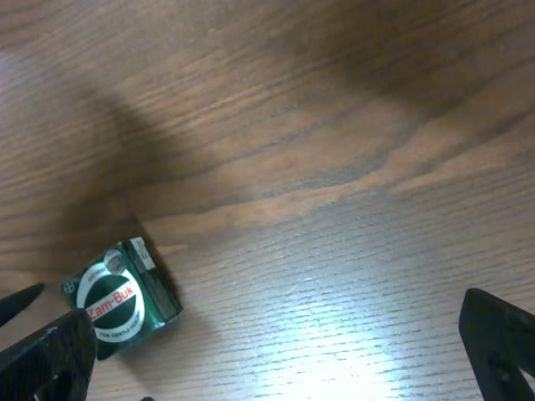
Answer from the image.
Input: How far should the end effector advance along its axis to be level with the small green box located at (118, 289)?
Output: Around 0.122 m
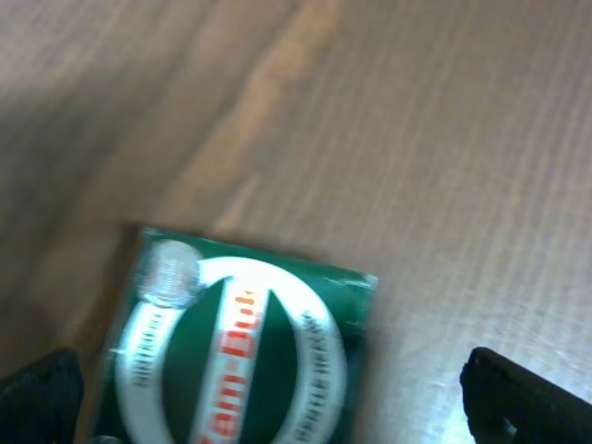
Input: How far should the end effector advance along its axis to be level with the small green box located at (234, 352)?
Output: Around 0.009 m
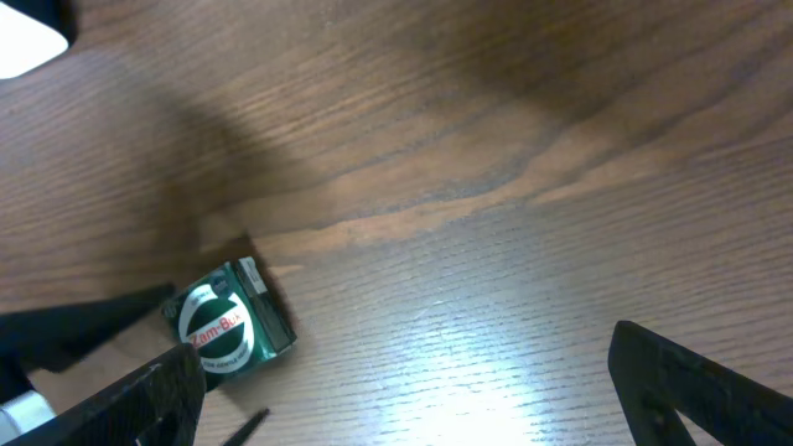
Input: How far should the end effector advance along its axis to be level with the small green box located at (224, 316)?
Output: Around 0.123 m
